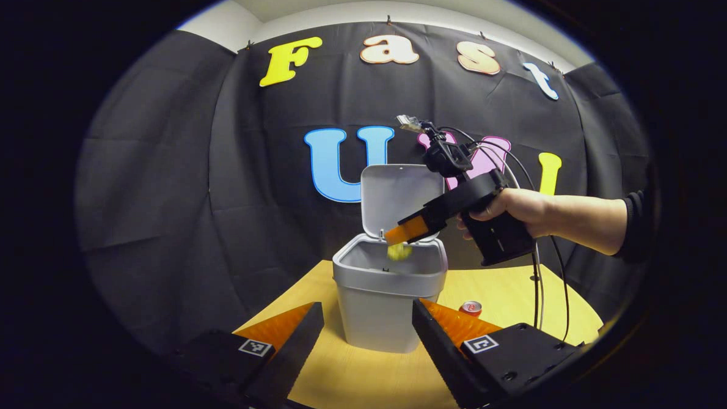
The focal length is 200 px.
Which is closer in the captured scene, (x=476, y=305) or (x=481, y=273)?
(x=476, y=305)

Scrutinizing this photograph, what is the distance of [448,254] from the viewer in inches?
29.61

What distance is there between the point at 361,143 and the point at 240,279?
88.1cm

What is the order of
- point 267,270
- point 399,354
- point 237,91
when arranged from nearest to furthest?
point 399,354, point 237,91, point 267,270

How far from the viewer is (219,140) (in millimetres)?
588

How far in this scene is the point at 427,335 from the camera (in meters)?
0.089

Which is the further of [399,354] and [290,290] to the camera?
[290,290]

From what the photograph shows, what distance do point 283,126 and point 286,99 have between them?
0.456ft

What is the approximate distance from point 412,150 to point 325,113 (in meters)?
0.359

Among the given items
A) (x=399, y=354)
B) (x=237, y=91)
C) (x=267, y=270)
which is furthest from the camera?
(x=267, y=270)

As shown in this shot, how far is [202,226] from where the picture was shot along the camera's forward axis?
22.89 inches

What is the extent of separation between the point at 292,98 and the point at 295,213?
0.566m

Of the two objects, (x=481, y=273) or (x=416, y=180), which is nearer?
(x=416, y=180)

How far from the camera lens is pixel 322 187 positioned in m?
0.740

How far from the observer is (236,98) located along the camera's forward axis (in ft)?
1.930

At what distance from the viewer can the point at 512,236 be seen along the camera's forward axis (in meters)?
0.187

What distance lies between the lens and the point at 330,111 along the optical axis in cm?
65.5

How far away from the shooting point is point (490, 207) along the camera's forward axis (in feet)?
0.649

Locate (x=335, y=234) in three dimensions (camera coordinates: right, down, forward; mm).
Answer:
(-119, 144, 815)

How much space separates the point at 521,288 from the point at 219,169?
1334mm

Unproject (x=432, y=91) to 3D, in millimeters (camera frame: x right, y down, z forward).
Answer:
(252, -474, 573)

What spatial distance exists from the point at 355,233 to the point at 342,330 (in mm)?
439

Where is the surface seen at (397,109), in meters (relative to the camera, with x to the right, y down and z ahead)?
(0.121, -0.390, 0.623)
